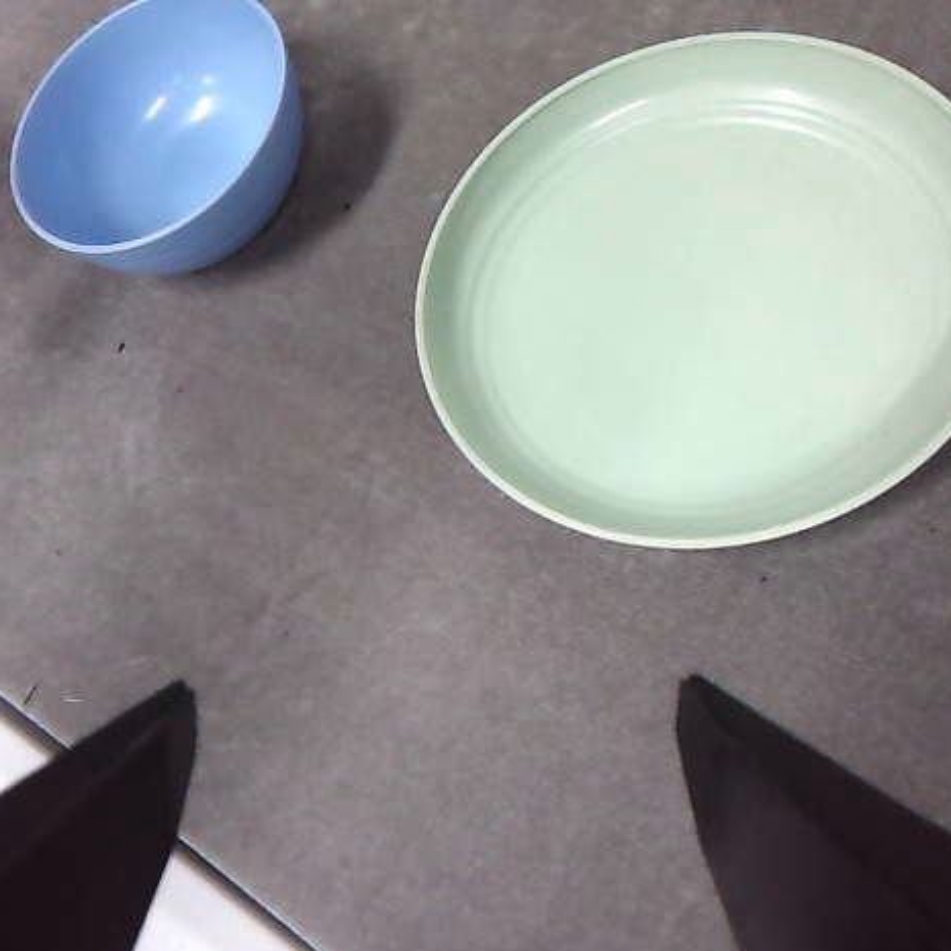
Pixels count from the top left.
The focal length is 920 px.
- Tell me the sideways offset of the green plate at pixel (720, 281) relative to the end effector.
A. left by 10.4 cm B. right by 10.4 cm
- B
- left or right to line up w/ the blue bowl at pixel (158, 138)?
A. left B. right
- A
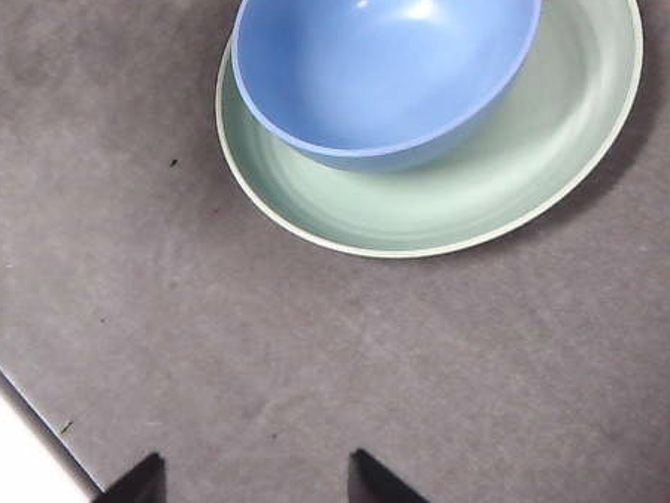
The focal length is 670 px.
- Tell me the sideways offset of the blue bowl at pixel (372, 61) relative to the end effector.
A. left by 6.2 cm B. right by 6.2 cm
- B
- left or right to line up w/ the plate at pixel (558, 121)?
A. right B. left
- A
